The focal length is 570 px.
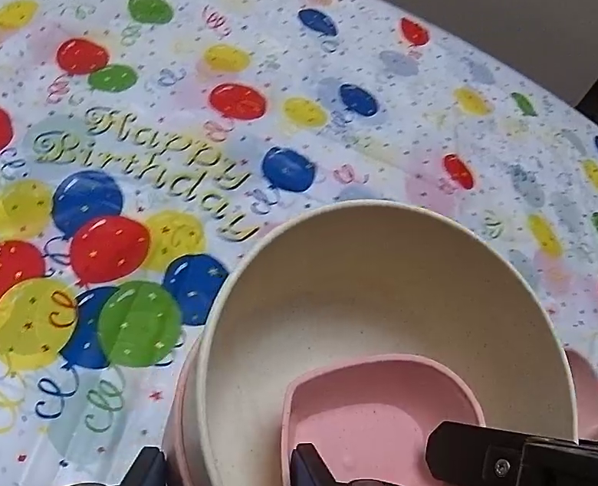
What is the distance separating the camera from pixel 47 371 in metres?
0.26

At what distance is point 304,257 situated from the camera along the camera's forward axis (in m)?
0.15

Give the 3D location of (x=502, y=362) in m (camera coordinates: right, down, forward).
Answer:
(0.061, 0.033, 0.160)

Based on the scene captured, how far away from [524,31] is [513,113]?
33.38 inches

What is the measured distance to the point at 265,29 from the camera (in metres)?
0.53

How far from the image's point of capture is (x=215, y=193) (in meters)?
0.37

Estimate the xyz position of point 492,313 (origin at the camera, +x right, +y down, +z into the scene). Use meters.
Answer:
(0.057, 0.019, 0.161)

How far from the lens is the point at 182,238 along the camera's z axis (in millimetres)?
337

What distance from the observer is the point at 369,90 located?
522 millimetres

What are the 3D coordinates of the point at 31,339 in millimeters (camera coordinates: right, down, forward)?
(-134, 46, 263)

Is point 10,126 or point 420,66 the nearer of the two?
point 10,126

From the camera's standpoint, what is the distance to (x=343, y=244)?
0.514ft

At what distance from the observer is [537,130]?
2.028 feet

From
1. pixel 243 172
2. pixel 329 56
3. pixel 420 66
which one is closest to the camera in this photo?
pixel 243 172

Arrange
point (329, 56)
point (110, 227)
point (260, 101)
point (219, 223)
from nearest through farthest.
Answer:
point (110, 227)
point (219, 223)
point (260, 101)
point (329, 56)

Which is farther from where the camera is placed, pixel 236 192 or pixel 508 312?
pixel 236 192

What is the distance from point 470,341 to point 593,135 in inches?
25.69

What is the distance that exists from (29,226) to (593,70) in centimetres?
146.5

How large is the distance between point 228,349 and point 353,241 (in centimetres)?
4.5

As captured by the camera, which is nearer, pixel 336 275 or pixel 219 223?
pixel 336 275

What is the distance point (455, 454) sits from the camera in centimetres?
13.8

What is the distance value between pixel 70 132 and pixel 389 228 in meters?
0.28

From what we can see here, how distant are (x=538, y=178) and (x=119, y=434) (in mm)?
475
